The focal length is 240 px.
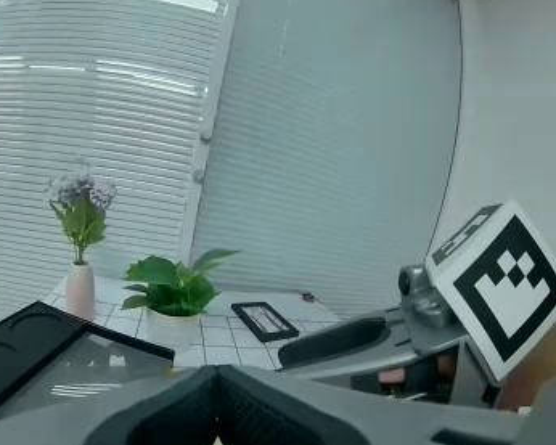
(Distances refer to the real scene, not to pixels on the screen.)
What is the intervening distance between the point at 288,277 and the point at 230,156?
1.429ft

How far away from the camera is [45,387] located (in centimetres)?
15.1

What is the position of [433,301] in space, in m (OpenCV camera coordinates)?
(0.103, 0.048, 0.149)

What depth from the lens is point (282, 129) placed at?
716 millimetres

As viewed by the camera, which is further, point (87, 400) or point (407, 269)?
point (407, 269)

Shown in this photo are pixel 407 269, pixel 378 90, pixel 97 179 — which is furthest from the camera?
pixel 378 90

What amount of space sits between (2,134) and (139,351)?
2.307 feet

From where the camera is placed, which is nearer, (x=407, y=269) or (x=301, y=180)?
(x=407, y=269)

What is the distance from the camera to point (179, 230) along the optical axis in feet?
2.100

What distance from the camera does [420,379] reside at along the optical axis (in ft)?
0.405

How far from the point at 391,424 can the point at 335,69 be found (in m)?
0.905

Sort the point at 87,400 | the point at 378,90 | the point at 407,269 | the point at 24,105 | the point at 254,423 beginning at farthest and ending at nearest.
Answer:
the point at 378,90 → the point at 24,105 → the point at 407,269 → the point at 254,423 → the point at 87,400

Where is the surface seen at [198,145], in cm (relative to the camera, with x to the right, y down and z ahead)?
(-20.2, -20.9, 60.8)

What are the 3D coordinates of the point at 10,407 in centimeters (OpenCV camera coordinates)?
(-25.7, 18.8, 10.5)

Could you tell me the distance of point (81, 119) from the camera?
18.82 inches

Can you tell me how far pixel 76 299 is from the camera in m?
0.332

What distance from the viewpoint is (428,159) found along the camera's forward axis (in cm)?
101.1

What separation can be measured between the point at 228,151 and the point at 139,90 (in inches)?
11.62

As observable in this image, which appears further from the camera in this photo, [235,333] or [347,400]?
[235,333]

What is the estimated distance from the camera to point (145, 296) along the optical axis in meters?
0.342

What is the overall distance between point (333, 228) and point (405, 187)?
0.381m

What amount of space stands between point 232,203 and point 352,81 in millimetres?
582

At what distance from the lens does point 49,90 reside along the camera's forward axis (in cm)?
42.2
